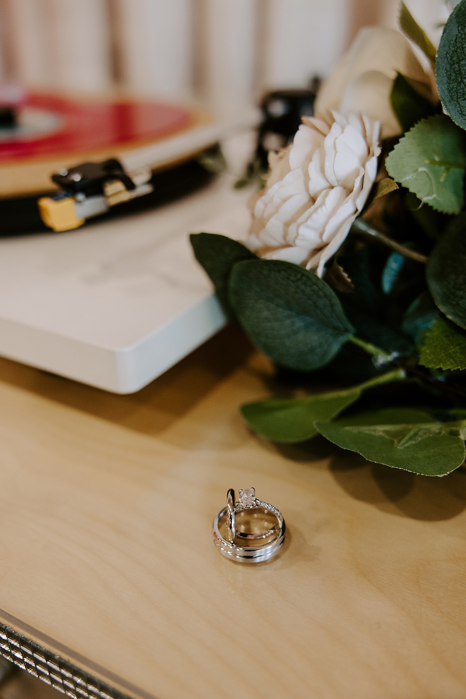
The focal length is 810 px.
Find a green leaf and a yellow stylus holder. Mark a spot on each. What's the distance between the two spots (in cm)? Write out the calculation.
Green leaf: pixel (305, 411), depth ≈ 29.7 cm
Yellow stylus holder: pixel (59, 213), depth ≈ 29.9 cm
Difference in the image plane ≈ 11.6 cm
Depth difference = 29.9 − 29.7 = 0.2 cm
Total distance = √(difference in the image plane² + depth difference²) = √(11.6² + 0.2²) = 11.6 cm
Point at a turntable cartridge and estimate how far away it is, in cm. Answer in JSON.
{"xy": [91, 193], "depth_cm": 30.9}
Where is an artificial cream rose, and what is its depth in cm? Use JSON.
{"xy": [316, 190], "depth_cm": 25.9}
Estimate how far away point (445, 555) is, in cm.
26.0
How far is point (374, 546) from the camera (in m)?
0.264
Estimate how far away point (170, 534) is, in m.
0.269
